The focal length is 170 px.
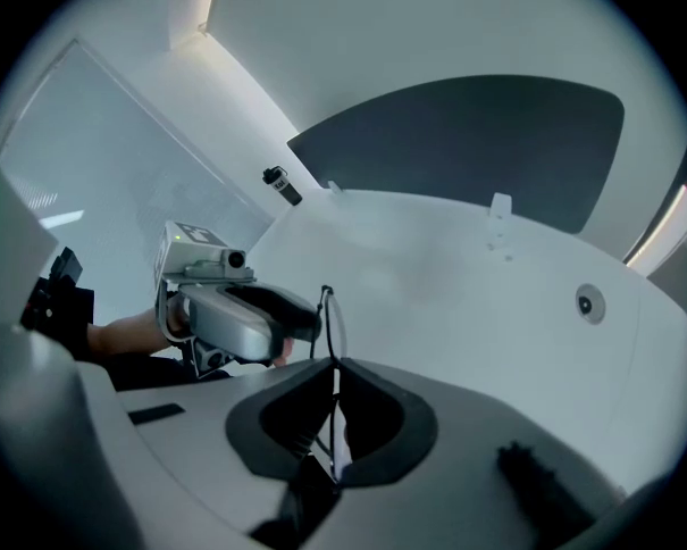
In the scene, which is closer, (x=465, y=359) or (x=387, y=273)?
(x=465, y=359)

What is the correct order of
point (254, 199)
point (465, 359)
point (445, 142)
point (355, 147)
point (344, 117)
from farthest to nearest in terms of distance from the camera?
point (254, 199)
point (355, 147)
point (344, 117)
point (445, 142)
point (465, 359)

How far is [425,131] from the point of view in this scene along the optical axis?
0.786 feet

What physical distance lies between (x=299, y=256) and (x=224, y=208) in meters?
0.52

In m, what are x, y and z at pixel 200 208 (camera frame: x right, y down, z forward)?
(-0.660, -0.307, 0.622)

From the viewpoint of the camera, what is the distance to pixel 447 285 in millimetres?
274

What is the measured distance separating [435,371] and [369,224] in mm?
369

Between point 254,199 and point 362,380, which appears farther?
point 254,199

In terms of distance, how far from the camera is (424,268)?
31.4 cm

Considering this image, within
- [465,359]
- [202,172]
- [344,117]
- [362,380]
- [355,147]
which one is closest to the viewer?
[362,380]

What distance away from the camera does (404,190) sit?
1.393 ft

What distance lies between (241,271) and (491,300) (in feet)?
1.16

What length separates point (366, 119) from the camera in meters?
0.29

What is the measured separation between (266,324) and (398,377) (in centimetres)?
7.6

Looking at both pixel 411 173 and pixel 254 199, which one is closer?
pixel 411 173

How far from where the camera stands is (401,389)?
0.220 ft

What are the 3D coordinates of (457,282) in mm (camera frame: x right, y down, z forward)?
(197, 13, 269)

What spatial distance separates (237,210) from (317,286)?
0.65 m

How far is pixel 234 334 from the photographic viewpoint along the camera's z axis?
8.7cm

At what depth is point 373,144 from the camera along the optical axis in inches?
13.52

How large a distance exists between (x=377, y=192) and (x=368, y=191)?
0.04 metres

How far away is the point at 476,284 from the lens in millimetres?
249

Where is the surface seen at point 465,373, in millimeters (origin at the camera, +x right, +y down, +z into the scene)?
(176, 142, 199)
